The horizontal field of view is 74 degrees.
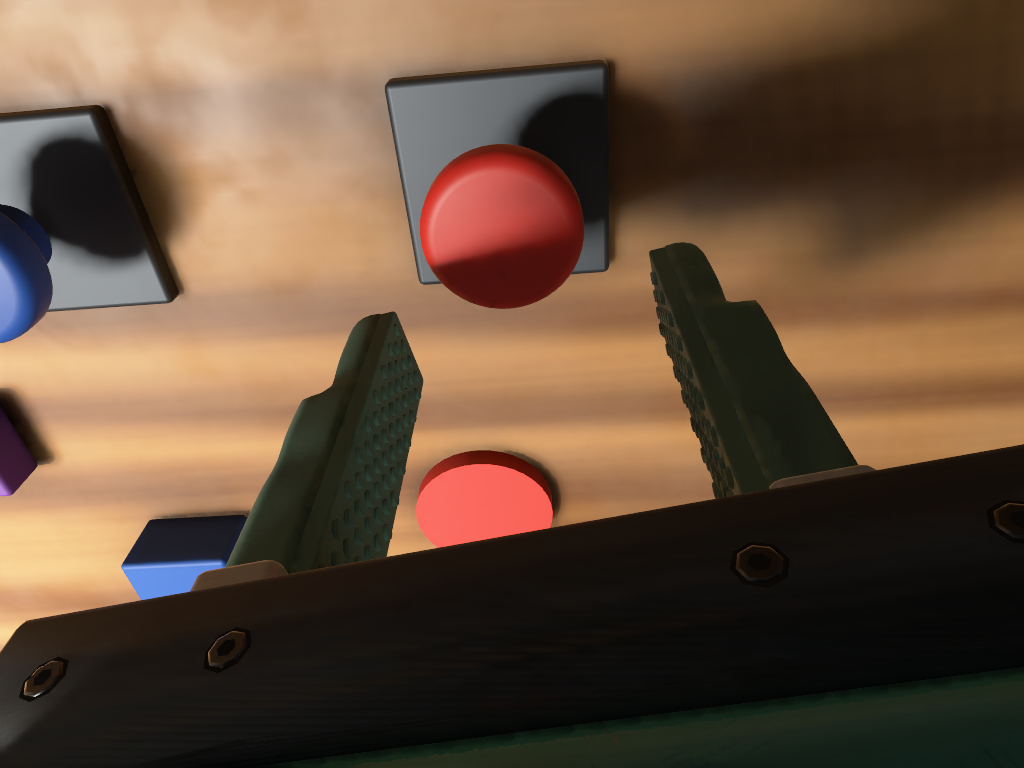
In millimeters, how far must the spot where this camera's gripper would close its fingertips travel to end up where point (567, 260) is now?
22

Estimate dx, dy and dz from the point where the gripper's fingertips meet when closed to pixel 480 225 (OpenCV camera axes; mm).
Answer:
(-11, -23, 7)

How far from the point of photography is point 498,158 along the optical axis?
0.15m

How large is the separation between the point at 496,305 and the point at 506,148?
3.8 cm

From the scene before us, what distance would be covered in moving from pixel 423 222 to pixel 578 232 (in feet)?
0.12

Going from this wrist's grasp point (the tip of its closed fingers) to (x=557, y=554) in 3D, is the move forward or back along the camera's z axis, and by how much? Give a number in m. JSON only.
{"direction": "back", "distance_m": 0.088}

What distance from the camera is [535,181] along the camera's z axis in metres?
0.15

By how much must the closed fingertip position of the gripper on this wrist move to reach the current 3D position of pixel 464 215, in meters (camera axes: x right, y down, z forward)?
(-0.015, -0.025, 0.006)

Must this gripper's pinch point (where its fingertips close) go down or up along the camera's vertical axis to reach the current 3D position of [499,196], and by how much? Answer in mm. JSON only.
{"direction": "up", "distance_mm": 28}

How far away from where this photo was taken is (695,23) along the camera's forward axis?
6.89 inches

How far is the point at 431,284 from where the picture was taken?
0.22 metres

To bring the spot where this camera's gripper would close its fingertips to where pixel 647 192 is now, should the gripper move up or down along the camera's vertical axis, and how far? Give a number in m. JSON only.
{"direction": "up", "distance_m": 0.042}

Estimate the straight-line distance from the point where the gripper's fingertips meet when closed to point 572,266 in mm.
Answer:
23

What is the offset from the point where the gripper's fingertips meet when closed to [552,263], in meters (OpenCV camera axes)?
(0.006, -0.015, 0.012)

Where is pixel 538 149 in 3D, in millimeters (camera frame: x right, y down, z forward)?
(7, -65, 188)

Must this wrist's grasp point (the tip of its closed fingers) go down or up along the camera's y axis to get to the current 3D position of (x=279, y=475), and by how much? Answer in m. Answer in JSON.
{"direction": "down", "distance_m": 0.029}

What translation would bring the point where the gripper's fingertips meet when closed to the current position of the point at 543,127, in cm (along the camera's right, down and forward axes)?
(0.5, -5.6, 3.3)

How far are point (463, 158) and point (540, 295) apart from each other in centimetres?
3.8

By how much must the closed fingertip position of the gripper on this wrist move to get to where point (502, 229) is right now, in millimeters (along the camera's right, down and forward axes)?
(-6, -22, 7)

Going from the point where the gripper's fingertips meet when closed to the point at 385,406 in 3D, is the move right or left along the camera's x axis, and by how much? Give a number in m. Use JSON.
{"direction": "left", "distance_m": 0.029}
